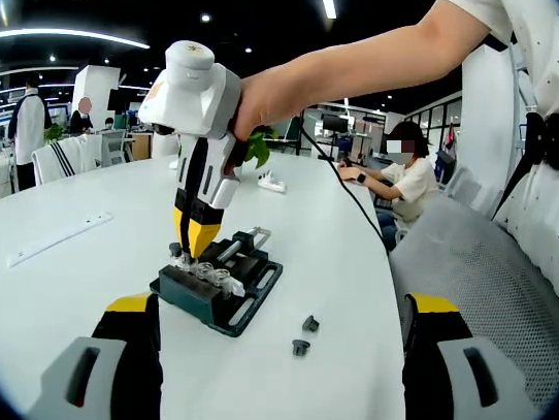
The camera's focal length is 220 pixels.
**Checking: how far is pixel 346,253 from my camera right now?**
Approximately 40.5 centimetres.

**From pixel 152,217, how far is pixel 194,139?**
Estimated: 31.5 centimetres.

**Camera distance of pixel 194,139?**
Roughly 20.5 centimetres from the viewpoint.

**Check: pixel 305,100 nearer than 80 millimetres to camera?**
no

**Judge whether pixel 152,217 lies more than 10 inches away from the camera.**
yes

